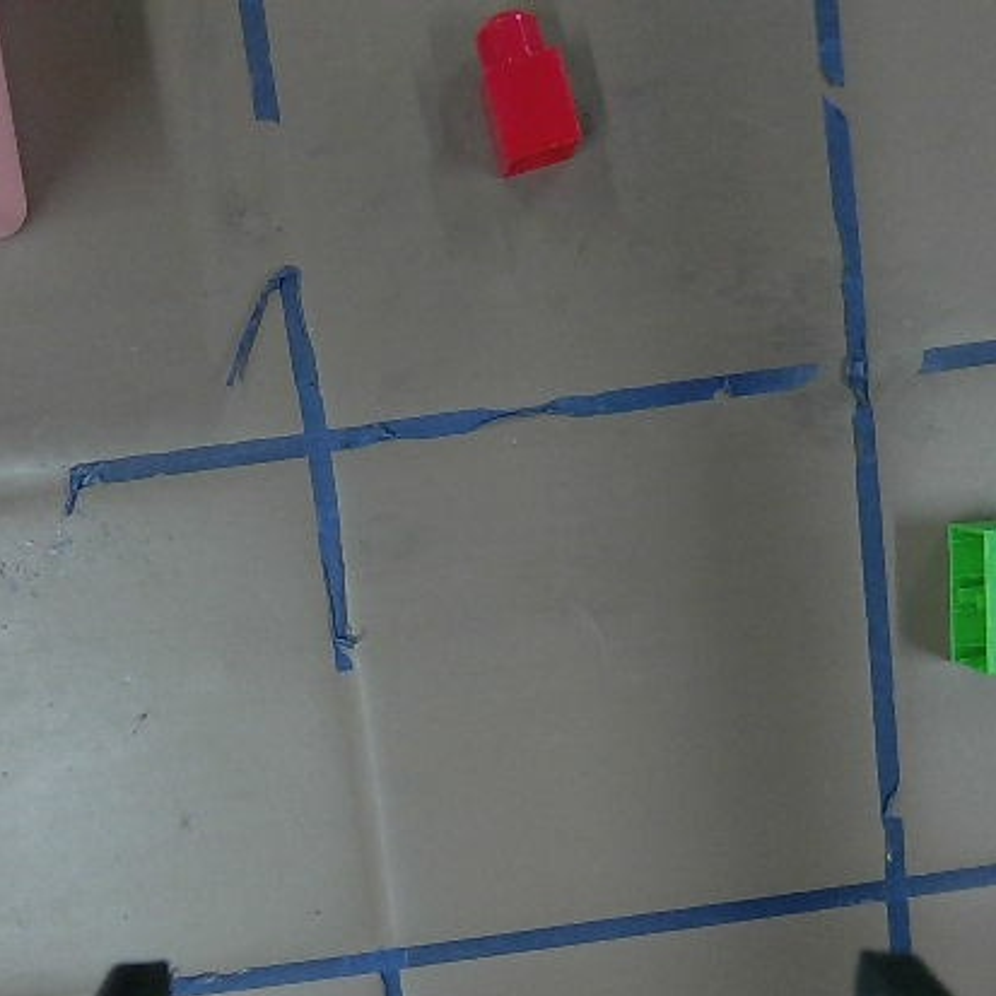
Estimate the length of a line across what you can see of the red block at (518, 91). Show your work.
Physical size ≈ 3.3 cm
Edges: (485, 100), (567, 79)
Apparent size = √((567 - 485)² + (100 - 79)²) = 85 px
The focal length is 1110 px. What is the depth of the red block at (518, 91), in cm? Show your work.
Distance = focal length · physical size / apparent size = 1110 · 3.3 / 85 = 43.1 cm
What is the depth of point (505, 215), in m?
0.47
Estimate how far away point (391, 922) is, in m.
0.52
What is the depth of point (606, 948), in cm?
52.1
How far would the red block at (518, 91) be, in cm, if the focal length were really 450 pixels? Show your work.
Distance = focal length · physical size / apparent size = 450 · 3.3 / 85 = 17.5 cm
